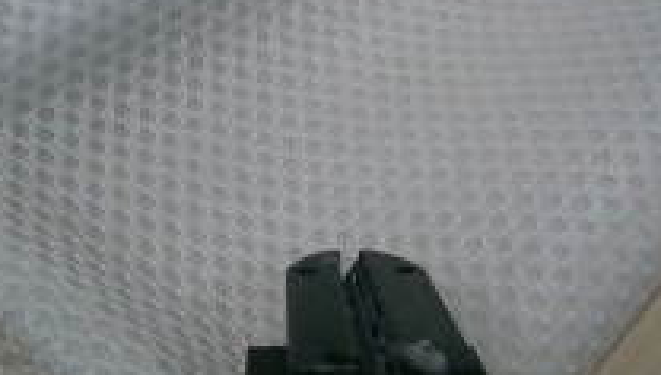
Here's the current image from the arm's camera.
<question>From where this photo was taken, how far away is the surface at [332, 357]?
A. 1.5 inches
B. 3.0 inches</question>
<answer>B. 3.0 inches</answer>
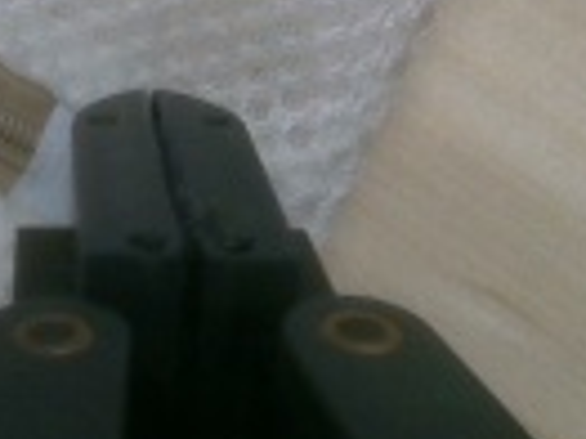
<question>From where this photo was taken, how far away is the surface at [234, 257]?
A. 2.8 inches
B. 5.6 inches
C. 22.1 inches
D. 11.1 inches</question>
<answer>A. 2.8 inches</answer>
